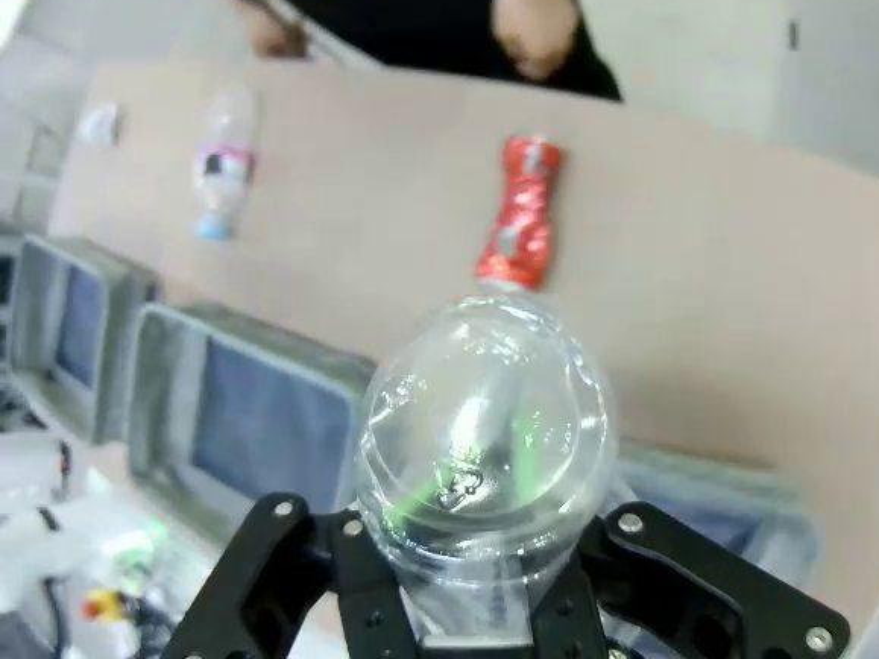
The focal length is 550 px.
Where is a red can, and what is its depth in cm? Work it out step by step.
Pixel: (518, 252)
Edges: (509, 282), (542, 139)
Span in pixels = √((542 − 509)² + (282 − 139)²) = 147 px
Physical span ≈ 11.5 cm
Depth = focal length × physical span / span in pixels = 550 × 11.5 / 147 = 43.0 cm
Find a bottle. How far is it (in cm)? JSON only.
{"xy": [223, 166], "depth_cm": 52.3}
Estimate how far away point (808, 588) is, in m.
0.372
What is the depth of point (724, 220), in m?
0.413
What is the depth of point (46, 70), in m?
2.335
